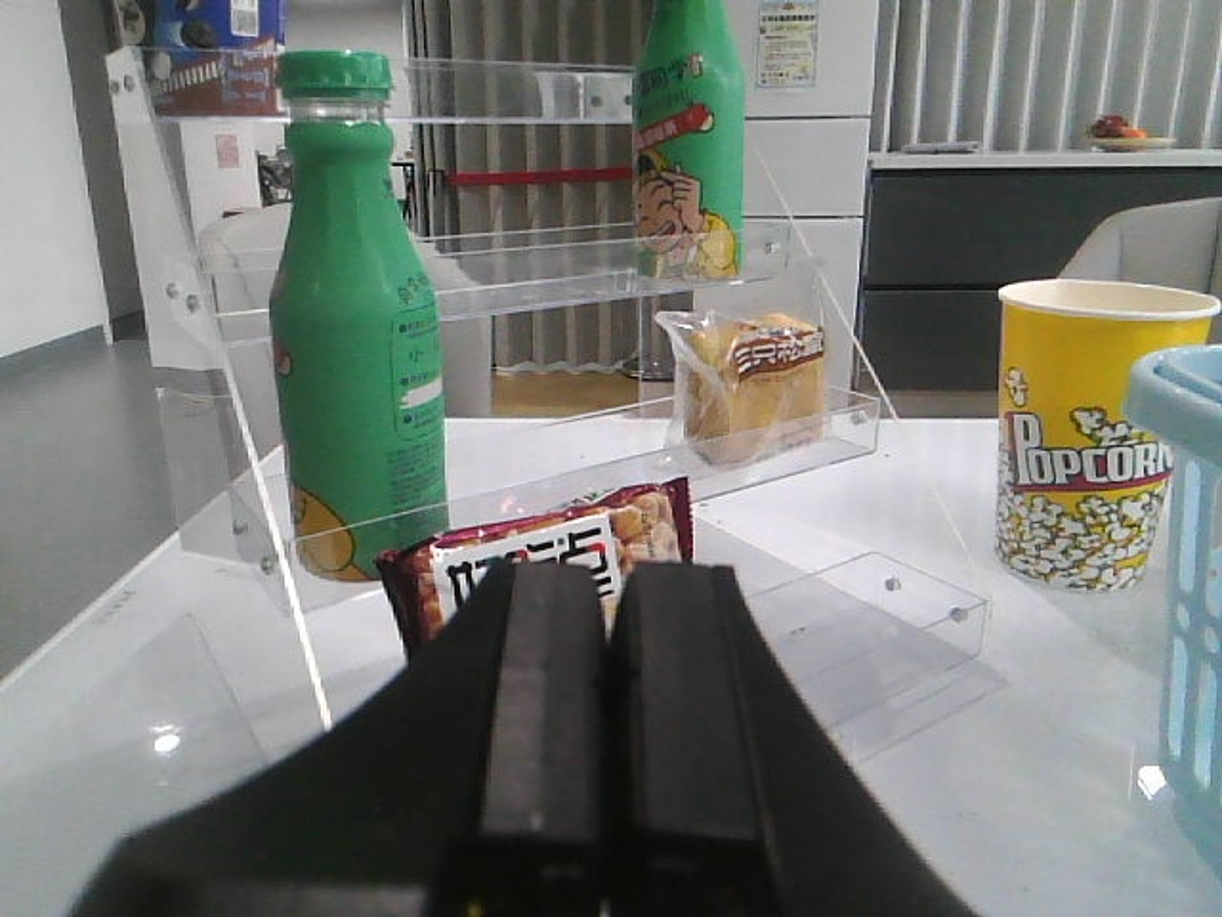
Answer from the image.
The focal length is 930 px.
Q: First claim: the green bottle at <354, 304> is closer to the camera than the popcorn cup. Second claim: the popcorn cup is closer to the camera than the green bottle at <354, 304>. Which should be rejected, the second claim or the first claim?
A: the second claim
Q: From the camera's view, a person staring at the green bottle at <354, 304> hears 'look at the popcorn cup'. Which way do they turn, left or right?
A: right
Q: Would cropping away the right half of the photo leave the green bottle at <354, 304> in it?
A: yes
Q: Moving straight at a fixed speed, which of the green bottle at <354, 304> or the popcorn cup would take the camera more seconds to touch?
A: the popcorn cup
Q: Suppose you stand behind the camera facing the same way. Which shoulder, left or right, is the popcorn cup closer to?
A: right
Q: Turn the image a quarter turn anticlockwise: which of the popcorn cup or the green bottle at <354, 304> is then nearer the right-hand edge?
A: the popcorn cup
